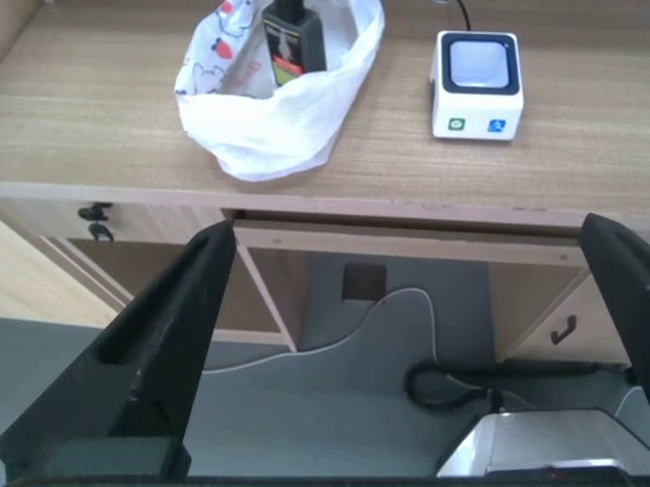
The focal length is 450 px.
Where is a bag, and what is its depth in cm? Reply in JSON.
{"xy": [270, 110], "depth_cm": 42.1}
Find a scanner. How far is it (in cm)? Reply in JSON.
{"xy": [478, 83], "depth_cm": 48.9}
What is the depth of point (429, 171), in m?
0.502
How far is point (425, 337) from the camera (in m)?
1.150
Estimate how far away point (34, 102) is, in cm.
55.1
